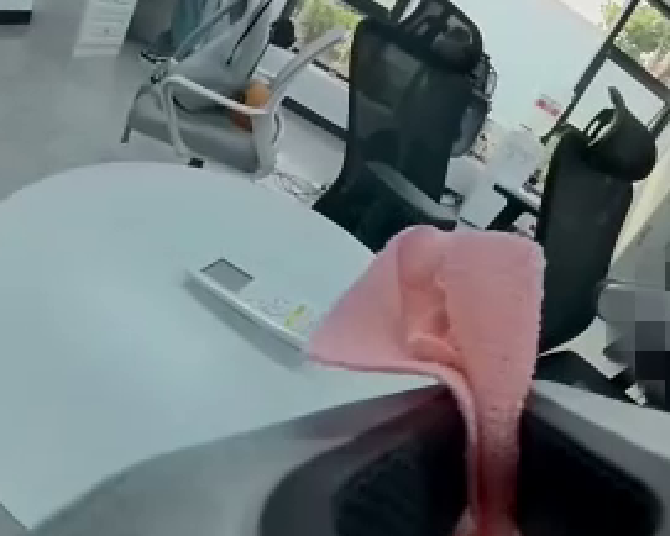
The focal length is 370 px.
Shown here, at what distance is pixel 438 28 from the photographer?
0.938 m

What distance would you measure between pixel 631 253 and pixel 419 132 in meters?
2.417

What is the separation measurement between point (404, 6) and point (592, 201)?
9.541 feet

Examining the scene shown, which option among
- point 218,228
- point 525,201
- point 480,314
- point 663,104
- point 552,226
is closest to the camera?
point 480,314

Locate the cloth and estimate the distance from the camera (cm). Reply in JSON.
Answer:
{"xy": [446, 322], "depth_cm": 9.5}

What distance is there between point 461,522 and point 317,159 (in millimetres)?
2743

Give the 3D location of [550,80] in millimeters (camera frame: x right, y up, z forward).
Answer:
(1719, 1593, 2514)

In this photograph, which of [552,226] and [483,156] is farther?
[483,156]

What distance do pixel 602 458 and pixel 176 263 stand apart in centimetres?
41.3

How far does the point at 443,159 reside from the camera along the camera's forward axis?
3.875ft

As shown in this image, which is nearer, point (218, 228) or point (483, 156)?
point (218, 228)

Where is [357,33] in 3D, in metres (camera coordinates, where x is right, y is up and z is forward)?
(0.021, 0.590, 0.860)

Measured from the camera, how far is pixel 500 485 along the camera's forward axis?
0.298 feet

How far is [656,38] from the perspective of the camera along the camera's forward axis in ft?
6.573

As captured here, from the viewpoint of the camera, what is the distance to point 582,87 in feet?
8.010

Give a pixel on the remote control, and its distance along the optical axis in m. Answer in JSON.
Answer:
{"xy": [250, 300], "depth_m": 0.406}

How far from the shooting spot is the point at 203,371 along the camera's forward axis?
331mm

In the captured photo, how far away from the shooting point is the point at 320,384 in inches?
14.22

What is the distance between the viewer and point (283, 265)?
47.3 centimetres
